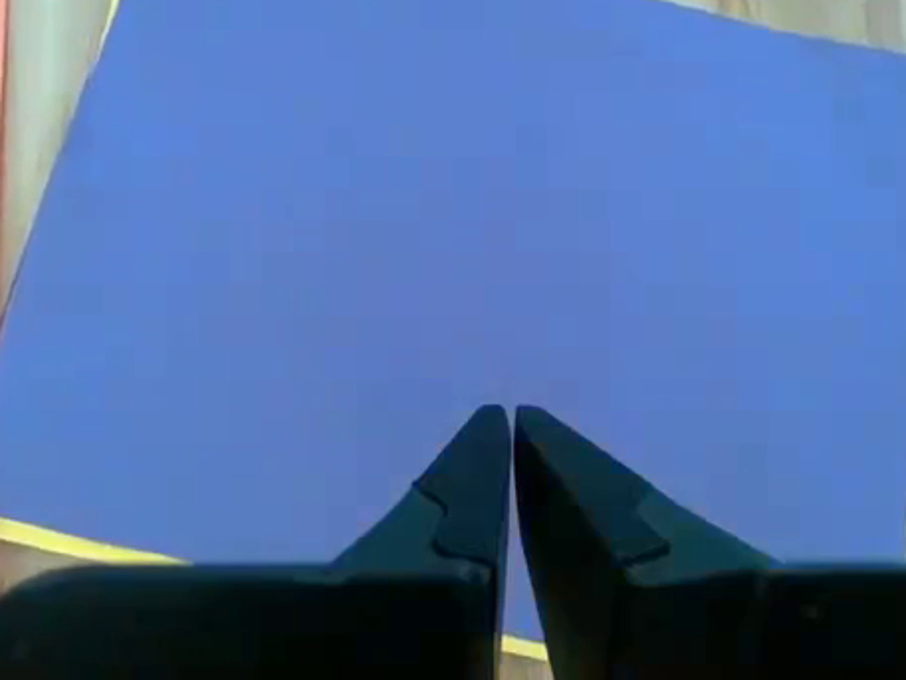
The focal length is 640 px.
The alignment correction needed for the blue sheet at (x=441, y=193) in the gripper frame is 1.6 cm left and 2.3 cm up.
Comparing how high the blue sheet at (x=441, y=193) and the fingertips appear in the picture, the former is higher.
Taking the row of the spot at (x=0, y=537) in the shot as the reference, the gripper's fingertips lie above it.
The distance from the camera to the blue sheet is 22.5 cm.
